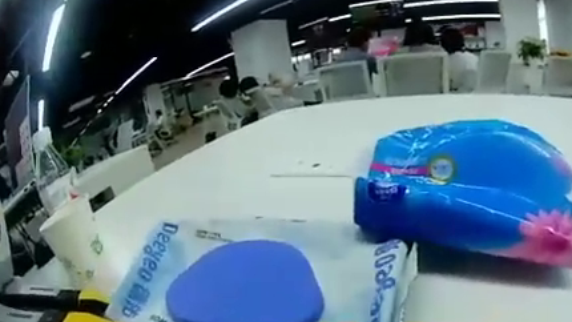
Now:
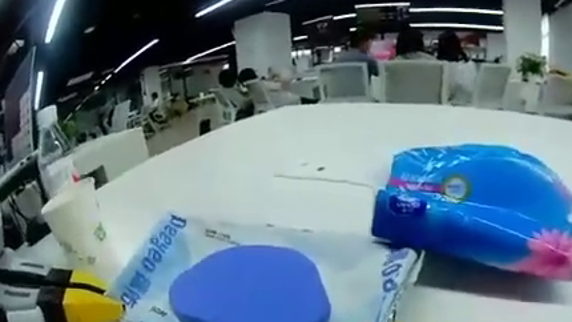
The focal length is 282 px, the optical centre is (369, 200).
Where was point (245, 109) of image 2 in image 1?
[249, 118]
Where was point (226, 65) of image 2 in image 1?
[227, 77]
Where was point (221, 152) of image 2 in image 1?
[220, 159]
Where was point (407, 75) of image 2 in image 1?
[408, 69]
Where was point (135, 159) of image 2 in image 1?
[138, 175]
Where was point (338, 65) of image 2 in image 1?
[337, 66]
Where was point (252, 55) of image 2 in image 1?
[251, 63]
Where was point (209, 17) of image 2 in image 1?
[206, 31]
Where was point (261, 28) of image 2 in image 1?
[258, 36]
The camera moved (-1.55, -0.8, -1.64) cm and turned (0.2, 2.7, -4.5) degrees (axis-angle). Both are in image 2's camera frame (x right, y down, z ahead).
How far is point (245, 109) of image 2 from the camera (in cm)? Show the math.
Same point in image 1: (249, 118)
Lens distortion: too large to triangulate
Depth by eye ≈ 302.4 cm
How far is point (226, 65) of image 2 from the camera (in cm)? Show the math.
Same point in image 1: (227, 77)
Lens distortion: too large to triangulate
Depth by eye ≈ 458.6 cm
